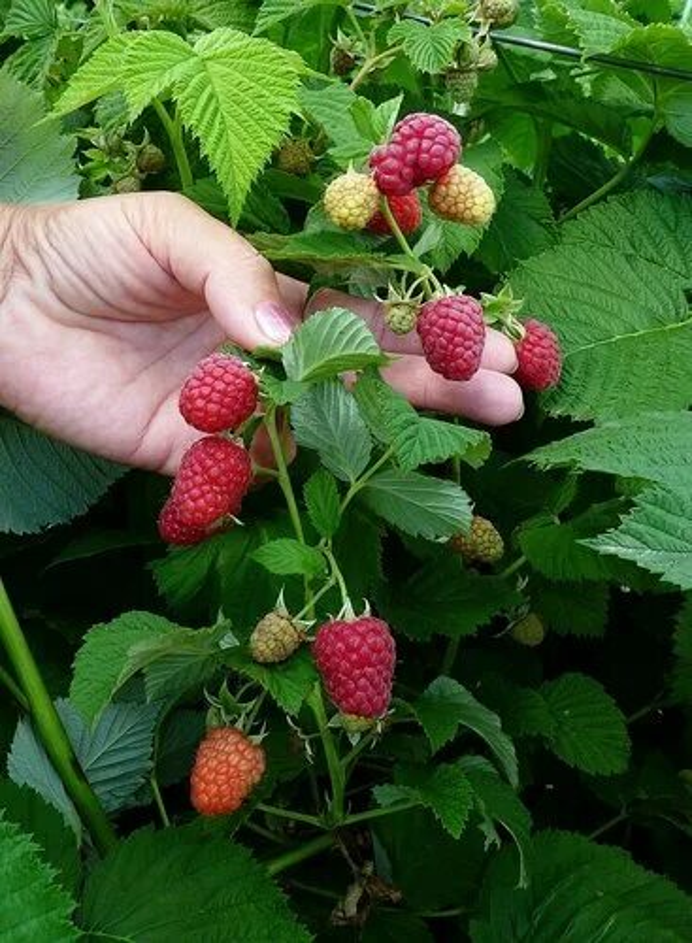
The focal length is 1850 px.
To grasp the ripe raspberry at (357, 664), the gripper must open about 2.0 cm.
The real-world length of the cluster of raspberries at (212, 453) comes to approximately 5.1 cm.
Judging by eye, the ripe raspberry at (357, 664) is 47.8 cm from the camera.
